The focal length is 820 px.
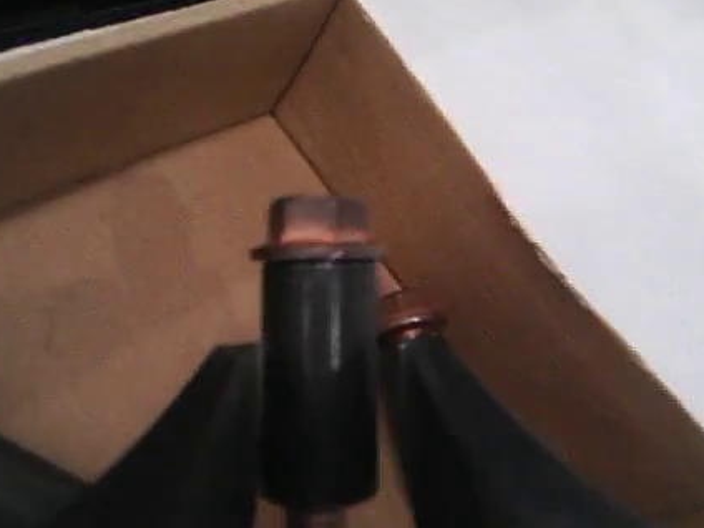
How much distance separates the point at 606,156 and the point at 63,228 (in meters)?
0.217

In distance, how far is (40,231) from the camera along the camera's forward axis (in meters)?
0.193

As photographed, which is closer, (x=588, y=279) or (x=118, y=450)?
(x=118, y=450)

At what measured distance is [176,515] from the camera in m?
0.076

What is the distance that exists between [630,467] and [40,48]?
153 mm

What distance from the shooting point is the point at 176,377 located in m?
0.193

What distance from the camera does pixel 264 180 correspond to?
23.2 cm

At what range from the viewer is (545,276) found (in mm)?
187

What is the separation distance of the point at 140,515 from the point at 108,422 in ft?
0.363

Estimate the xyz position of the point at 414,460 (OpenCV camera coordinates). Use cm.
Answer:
(0.8, 2.6, 11.4)

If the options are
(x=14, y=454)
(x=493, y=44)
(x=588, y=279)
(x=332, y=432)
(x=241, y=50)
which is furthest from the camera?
(x=493, y=44)

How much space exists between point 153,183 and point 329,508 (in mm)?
126

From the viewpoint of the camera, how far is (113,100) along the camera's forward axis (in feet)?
0.575

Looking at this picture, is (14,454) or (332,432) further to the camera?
(14,454)

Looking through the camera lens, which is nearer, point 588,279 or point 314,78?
point 314,78

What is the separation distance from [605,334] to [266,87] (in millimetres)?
107

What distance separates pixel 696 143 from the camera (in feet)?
1.200

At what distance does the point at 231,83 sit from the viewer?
0.207 metres

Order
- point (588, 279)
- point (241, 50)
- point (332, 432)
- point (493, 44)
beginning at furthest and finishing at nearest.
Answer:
1. point (493, 44)
2. point (588, 279)
3. point (241, 50)
4. point (332, 432)

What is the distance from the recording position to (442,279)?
0.684ft

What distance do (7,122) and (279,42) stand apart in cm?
7.3

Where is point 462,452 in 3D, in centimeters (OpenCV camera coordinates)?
(1.1, 2.0, 8.9)

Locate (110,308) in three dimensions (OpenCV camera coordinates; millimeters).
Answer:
(-57, 10, 193)
